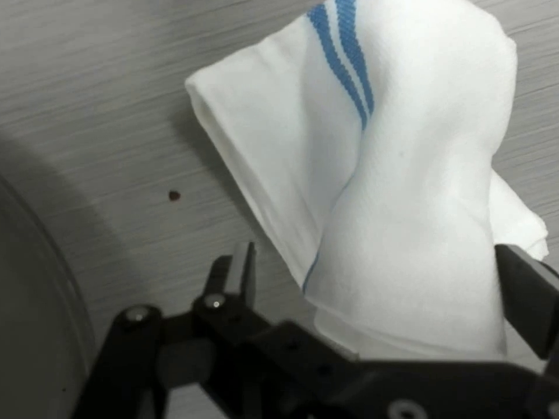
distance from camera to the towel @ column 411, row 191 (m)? 0.140
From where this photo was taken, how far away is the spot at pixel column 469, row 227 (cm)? 14.1
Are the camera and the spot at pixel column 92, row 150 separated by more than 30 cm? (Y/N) N
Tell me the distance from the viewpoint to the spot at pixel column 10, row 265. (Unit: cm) 23.4
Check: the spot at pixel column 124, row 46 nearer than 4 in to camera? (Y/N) N
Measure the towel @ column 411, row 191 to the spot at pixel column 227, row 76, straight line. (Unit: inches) 3.9
